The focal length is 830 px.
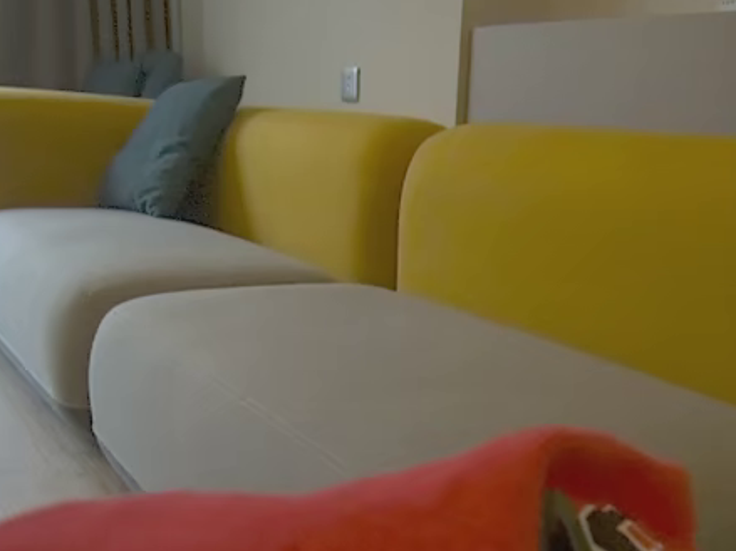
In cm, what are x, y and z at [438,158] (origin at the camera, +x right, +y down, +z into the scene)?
(14.0, -22.4, 164.0)

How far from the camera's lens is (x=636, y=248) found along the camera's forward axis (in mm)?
1189

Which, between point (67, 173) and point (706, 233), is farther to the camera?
point (67, 173)

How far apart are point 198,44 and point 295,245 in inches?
66.83

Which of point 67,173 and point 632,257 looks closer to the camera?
point 632,257

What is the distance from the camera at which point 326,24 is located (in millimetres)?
2597

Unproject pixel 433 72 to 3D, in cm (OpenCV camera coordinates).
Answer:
(17.1, -50.5, 216.2)

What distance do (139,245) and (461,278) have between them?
2.373 feet

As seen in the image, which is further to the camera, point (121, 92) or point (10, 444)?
point (121, 92)

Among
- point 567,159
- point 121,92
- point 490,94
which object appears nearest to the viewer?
point 567,159

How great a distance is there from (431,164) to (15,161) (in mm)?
1441

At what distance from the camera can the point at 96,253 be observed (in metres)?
1.779

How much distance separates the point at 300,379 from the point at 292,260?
0.836 m

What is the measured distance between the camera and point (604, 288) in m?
1.234

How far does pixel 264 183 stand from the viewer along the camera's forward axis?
2134 mm

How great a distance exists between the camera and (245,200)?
2215mm

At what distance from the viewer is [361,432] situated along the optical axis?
2.704ft

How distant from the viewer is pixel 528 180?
139.3 cm

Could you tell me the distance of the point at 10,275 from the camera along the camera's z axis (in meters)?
1.940

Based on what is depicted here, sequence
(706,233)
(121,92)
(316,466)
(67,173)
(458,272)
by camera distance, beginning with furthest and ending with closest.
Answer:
1. (121,92)
2. (67,173)
3. (458,272)
4. (706,233)
5. (316,466)

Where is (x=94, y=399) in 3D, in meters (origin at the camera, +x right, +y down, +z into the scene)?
(-0.449, 0.211, 1.454)

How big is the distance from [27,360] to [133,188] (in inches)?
29.60

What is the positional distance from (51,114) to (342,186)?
1156 mm
